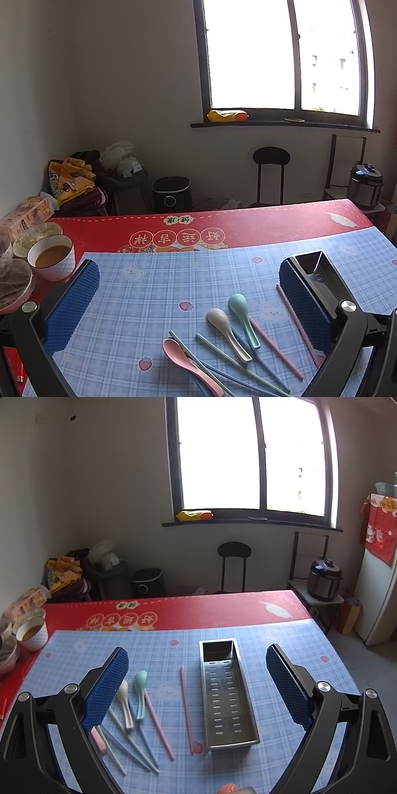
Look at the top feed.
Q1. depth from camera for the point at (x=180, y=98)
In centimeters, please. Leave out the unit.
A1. 126.2

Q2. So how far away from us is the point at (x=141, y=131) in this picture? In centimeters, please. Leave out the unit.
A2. 133.4

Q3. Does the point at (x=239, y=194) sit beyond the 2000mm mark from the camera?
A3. nope

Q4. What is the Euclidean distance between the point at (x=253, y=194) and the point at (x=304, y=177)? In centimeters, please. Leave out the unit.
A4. 41.8

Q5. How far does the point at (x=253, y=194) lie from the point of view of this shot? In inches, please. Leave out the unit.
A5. 61.0

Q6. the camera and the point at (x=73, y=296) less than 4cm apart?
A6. nope

